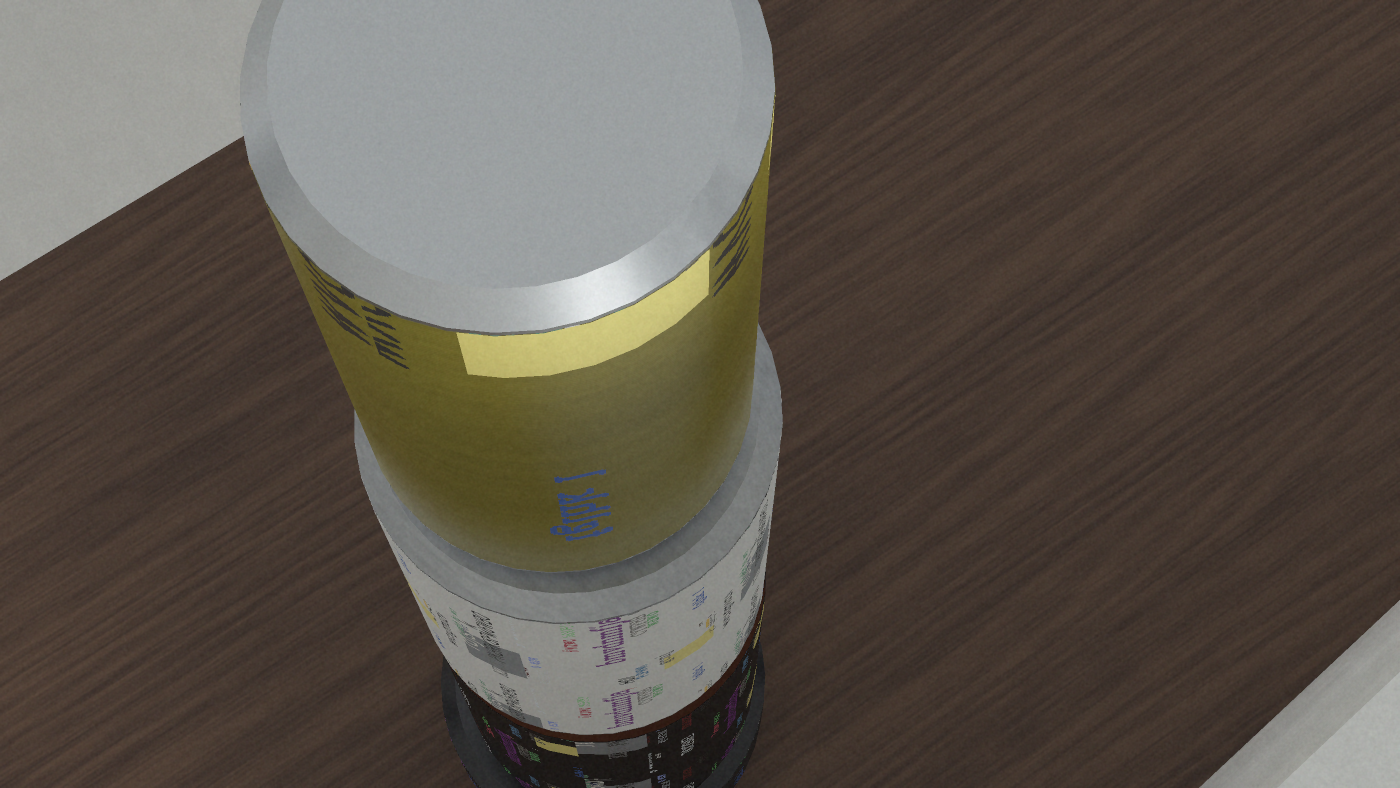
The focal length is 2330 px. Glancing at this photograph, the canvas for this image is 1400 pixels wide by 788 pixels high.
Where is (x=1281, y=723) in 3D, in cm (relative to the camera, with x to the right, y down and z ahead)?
(13.5, 7.6, 53.8)

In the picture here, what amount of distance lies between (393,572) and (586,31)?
15.15 inches

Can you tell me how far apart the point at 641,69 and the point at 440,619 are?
6.74 inches

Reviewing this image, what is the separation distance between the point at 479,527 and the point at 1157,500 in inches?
13.27

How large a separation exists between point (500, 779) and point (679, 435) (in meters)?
0.279

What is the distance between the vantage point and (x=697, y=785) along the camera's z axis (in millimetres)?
597

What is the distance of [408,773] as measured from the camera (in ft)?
2.075

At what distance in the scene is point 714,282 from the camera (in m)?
0.294

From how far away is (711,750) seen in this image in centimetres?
56.0

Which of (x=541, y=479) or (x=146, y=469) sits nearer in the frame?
(x=541, y=479)

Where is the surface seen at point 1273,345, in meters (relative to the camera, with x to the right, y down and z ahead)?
(0.166, -0.014, 0.674)

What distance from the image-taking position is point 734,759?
1.973ft

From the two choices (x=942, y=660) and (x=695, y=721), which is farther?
(x=942, y=660)

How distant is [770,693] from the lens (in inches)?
25.20

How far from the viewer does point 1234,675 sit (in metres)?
0.642

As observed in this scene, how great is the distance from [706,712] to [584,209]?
0.820 ft

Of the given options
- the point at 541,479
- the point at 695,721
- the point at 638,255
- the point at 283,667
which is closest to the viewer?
the point at 638,255

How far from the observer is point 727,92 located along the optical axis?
0.282 m

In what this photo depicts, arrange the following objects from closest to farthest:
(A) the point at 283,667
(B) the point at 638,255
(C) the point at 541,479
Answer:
(B) the point at 638,255 < (C) the point at 541,479 < (A) the point at 283,667

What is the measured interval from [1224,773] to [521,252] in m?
0.336

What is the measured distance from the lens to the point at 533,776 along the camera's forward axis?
22.06 inches

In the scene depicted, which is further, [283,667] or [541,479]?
[283,667]

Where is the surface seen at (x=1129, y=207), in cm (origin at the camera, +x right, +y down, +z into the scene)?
(12.7, -5.5, 68.7)
